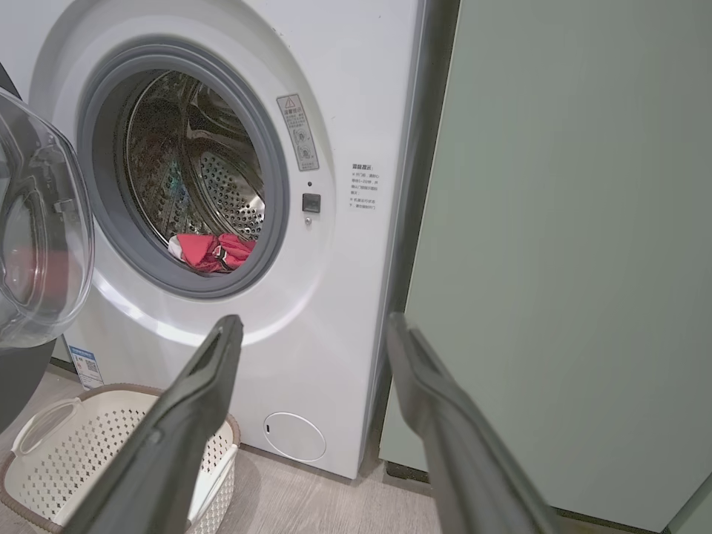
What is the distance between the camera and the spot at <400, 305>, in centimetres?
Relative to the camera, the spot at <400, 305> sits at a depth of 50.7cm.
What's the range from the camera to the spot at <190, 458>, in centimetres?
Measured from the camera, the spot at <190, 458> is 6.5cm away.
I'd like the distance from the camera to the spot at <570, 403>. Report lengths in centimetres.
Measured from the camera, the spot at <570, 403> is 48.2cm away.
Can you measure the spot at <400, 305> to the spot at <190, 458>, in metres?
The spot at <400, 305> and the spot at <190, 458> sit about 0.451m from each other.
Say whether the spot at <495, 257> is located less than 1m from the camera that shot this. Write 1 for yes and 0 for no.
1
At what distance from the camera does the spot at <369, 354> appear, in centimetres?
The z-distance from the camera to the spot at <369, 354> is 50.3cm.
